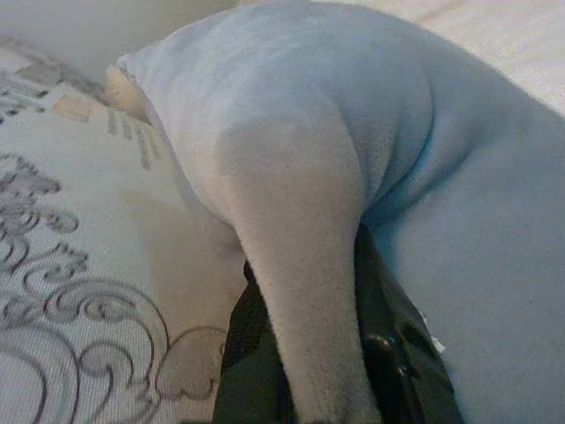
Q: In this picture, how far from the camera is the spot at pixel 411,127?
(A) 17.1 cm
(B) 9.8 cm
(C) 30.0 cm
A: (B) 9.8 cm
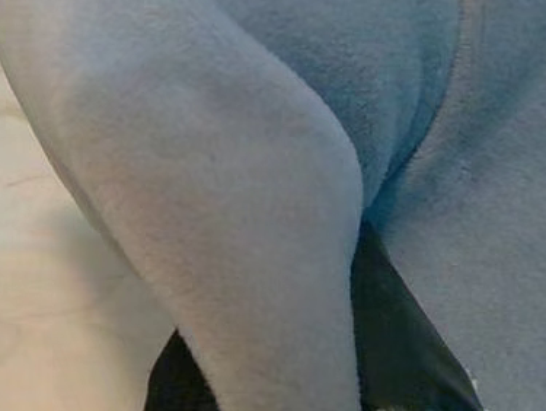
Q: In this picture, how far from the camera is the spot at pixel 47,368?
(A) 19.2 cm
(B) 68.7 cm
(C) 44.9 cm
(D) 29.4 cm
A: (D) 29.4 cm
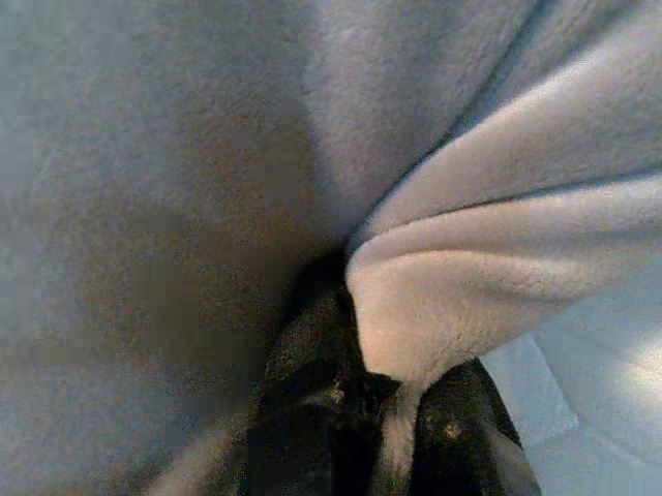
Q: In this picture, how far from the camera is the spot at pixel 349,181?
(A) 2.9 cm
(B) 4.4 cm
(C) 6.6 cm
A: (C) 6.6 cm
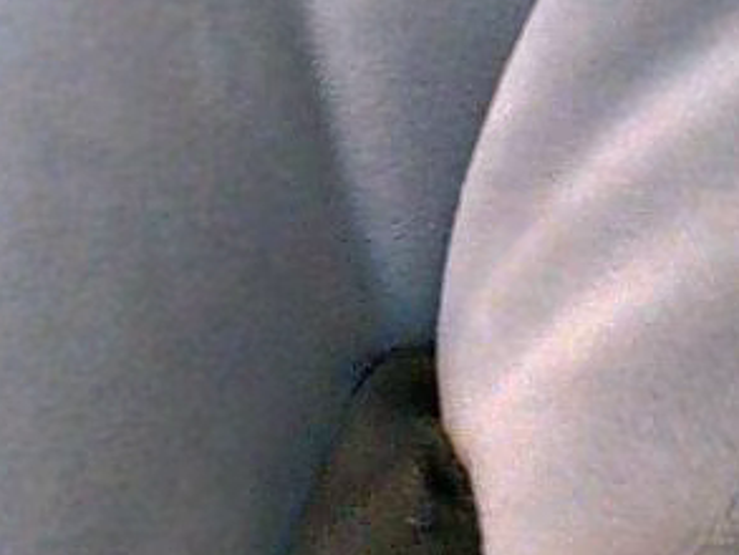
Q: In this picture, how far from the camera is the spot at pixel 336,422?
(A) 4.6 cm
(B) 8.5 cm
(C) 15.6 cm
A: (B) 8.5 cm
